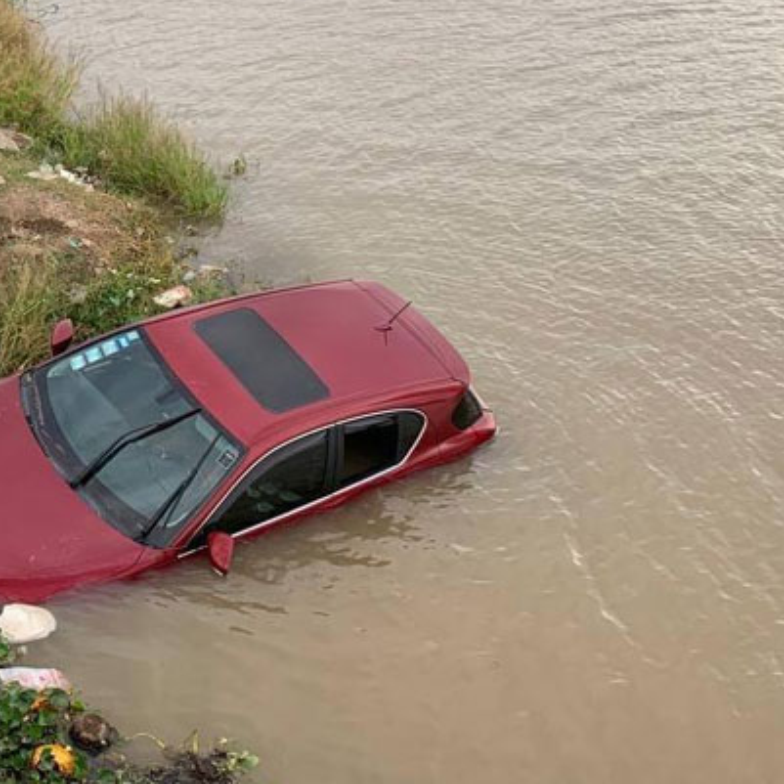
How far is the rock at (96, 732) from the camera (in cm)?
539.5
